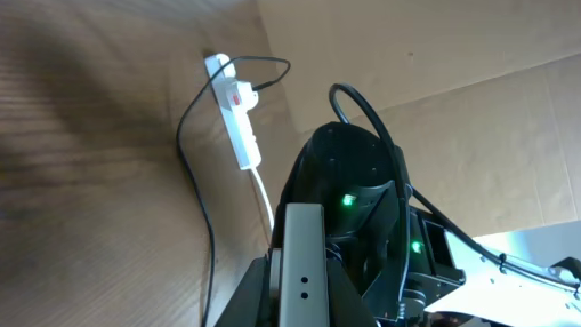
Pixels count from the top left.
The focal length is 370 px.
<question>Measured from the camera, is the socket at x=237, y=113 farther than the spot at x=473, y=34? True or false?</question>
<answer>false</answer>
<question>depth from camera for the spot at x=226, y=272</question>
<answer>21.4 in</answer>
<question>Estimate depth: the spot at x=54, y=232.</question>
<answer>12.2 in</answer>
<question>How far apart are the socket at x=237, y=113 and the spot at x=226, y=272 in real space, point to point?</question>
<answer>10.4 in</answer>
